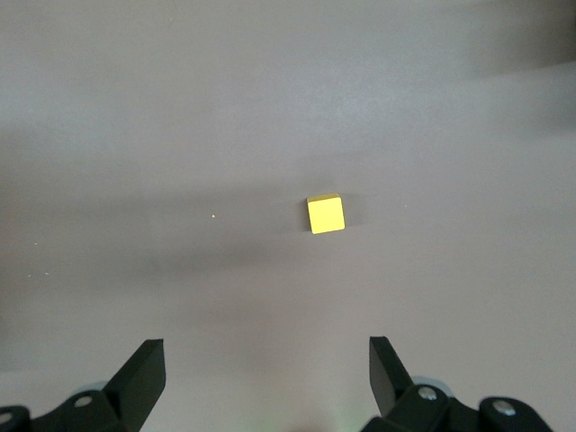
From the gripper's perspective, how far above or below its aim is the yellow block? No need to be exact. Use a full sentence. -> Relative to where the jaws point in the wrist view, the yellow block is 3 centimetres up.
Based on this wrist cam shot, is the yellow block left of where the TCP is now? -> No.
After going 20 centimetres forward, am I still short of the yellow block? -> Yes.
